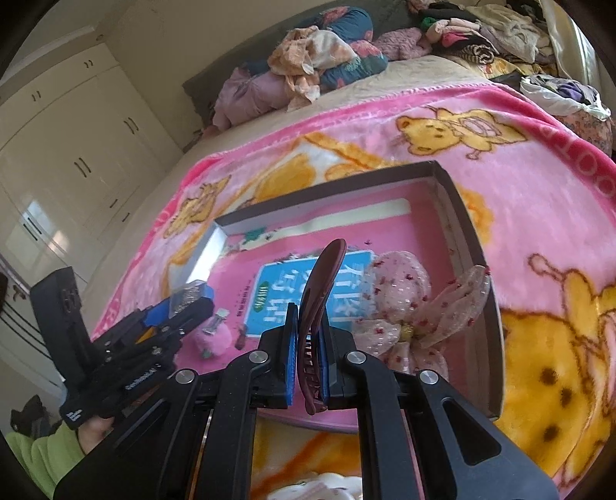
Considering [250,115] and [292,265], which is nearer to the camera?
[292,265]

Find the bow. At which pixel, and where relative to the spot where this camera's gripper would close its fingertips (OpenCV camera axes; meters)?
(408, 308), offset (0.061, -0.003, 0.001)

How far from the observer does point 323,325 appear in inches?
3.79

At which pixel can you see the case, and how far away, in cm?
(189,292), 19.7 cm

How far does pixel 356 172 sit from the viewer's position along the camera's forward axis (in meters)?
0.33

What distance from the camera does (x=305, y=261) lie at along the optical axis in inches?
9.27

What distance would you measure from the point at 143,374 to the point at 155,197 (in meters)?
1.22

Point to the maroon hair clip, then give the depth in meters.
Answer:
(320, 285), 0.099 meters

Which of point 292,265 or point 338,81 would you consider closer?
point 292,265

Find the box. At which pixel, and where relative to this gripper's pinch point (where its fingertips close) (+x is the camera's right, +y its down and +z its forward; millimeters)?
(474, 246), offset (113, -40, 3)

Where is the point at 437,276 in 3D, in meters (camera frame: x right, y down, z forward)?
(0.103, 0.019, 0.165)

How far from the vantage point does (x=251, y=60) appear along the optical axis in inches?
55.81

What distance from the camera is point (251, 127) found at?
39.42 inches

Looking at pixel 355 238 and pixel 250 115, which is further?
pixel 250 115

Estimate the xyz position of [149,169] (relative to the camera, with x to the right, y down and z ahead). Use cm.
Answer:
(-175.3, -93.0, 211.2)

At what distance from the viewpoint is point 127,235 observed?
0.89 metres

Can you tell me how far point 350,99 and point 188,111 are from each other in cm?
227.1

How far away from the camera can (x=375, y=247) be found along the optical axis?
212mm

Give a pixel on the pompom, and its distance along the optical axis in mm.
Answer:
[214,339], 190 mm

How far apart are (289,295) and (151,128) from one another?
118.45 inches

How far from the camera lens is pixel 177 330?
153 millimetres

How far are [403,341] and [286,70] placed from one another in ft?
3.81
